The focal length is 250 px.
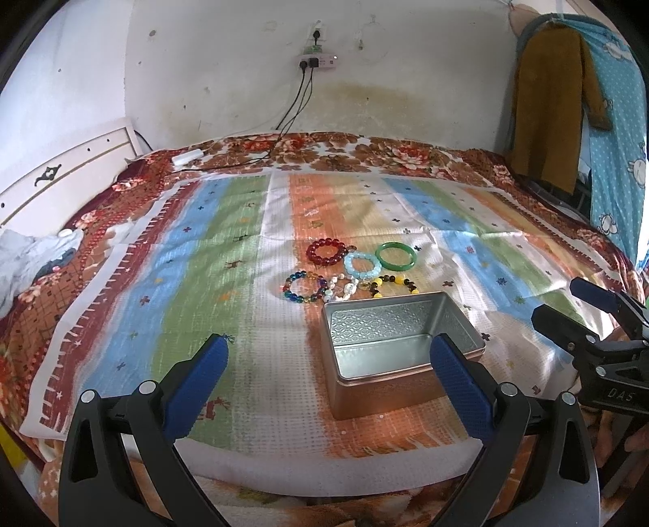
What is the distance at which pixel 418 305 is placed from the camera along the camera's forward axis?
26.0 centimetres

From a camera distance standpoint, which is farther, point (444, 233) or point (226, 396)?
point (444, 233)

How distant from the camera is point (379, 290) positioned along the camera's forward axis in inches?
14.30

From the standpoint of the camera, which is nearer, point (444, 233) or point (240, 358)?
point (240, 358)

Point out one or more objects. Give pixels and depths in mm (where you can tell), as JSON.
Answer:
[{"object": "white adapter", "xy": [187, 156], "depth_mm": 875}, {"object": "headboard", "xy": [61, 178]}, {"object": "brown garment", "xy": [547, 109]}, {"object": "open metal tin", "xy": [401, 352], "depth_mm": 268}, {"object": "floral bedspread", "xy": [365, 149], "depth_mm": 1003}, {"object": "green bangle", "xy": [395, 255]}]

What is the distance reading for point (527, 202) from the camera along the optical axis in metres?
0.846

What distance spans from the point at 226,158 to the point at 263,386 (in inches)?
36.62

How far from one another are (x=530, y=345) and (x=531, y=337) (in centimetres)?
1.9

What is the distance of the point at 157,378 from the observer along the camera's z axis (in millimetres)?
203

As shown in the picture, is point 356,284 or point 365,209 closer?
point 356,284

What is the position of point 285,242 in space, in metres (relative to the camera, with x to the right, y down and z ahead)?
(-0.079, -0.047, 0.450)

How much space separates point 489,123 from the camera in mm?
1053

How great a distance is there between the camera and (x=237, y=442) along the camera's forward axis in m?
0.166

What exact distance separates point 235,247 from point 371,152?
82.3cm

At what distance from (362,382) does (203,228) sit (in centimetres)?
45.1

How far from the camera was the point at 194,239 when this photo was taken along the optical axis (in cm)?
44.0

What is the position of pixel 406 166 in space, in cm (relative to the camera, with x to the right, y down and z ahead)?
(32.8, -42.9, 96.2)

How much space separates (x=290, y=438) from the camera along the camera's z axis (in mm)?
179
